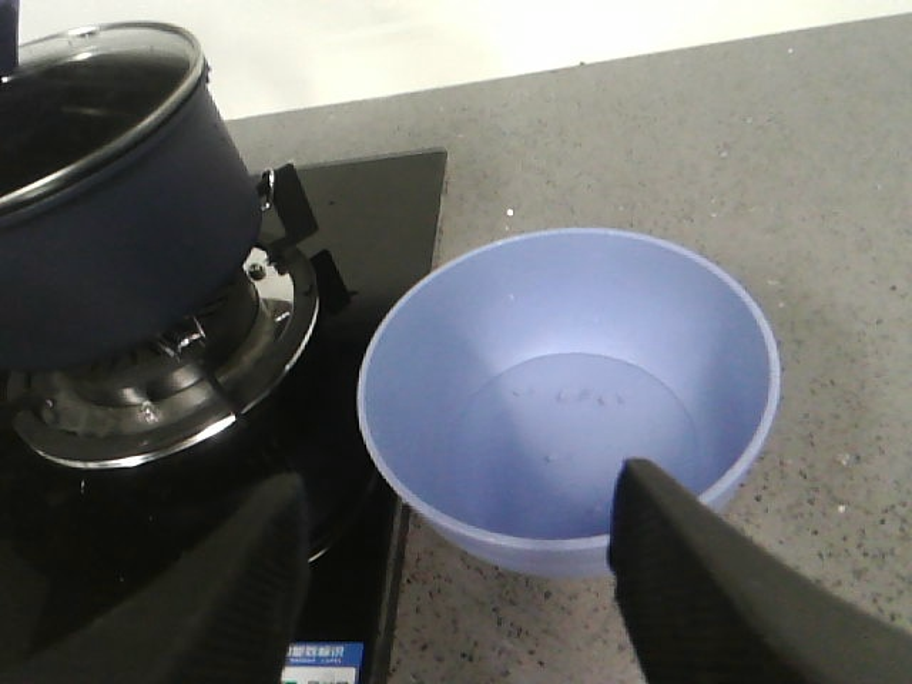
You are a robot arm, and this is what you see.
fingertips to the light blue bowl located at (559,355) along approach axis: 0.210 m
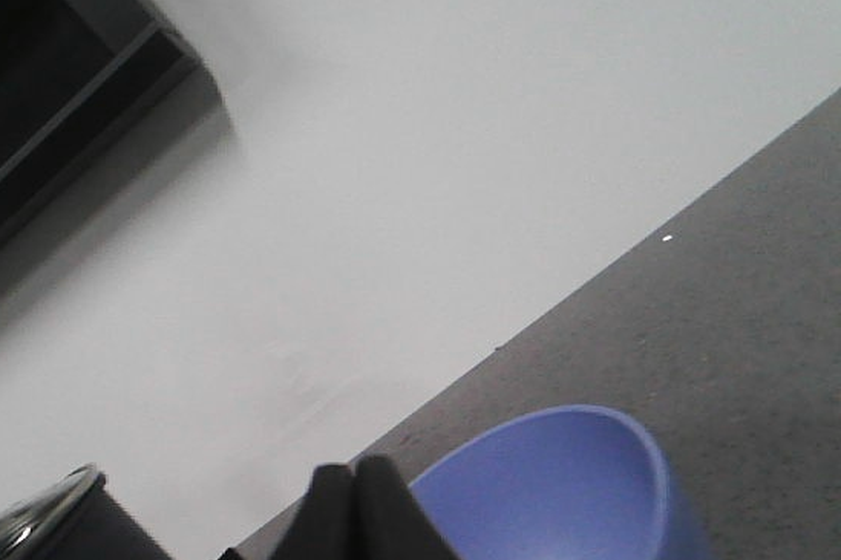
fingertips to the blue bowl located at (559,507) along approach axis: 0.141 m
